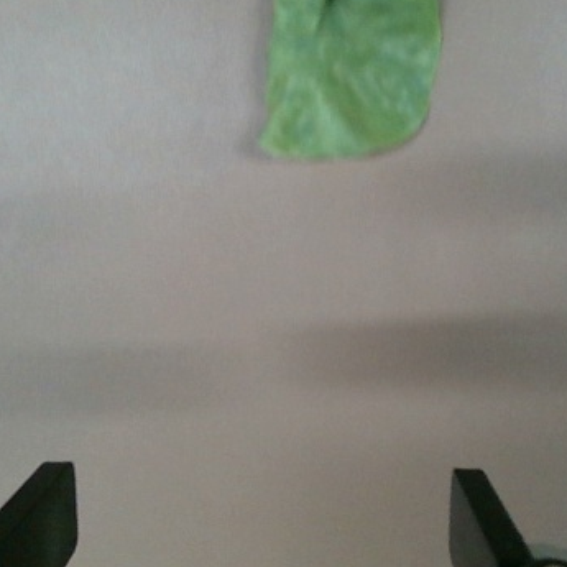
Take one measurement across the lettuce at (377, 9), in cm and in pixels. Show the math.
Actual size ≈ 7.2 cm
Opposite edges: (274, 6), (440, 11)
Size in pixels = √((440 − 274)² + (11 − 6)²) = 166 px
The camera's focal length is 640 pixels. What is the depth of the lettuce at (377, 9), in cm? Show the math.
Distance from the camera = focal length × actual size ÷ size in pixels = 640 × 7.2 ÷ 166 = 27.8 cm
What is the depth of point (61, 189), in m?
0.31
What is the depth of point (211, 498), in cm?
33.8
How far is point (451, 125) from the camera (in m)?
0.29
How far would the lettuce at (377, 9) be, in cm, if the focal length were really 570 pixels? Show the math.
Distance from the camera = focal length × actual size ÷ size in pixels = 570 × 7.2 ÷ 166 = 24.7 cm
